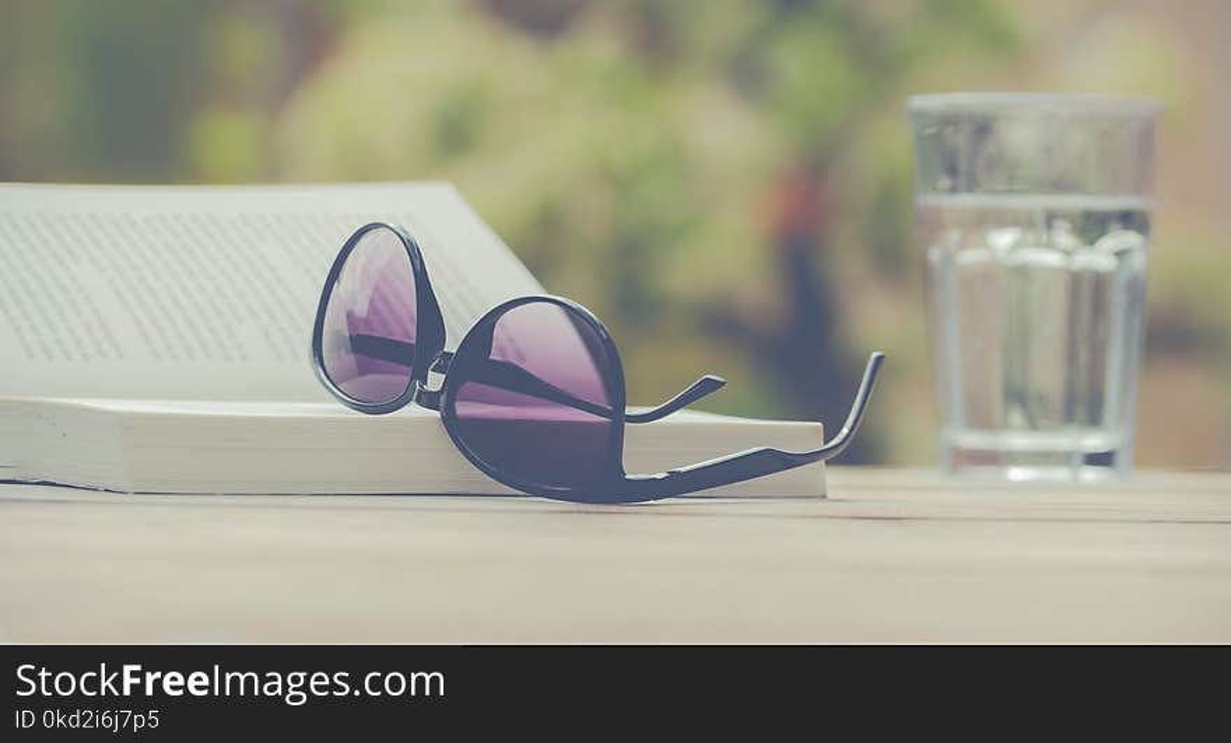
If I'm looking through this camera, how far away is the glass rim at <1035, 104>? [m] About 0.816 meters.
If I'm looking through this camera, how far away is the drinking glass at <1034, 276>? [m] About 0.853 meters.
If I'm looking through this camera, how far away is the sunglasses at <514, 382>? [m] About 0.720 meters.
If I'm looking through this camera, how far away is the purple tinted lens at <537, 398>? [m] About 0.719 meters.
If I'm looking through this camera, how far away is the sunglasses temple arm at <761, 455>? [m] About 0.714 meters.
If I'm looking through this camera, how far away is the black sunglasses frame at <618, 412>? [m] About 0.698 meters.
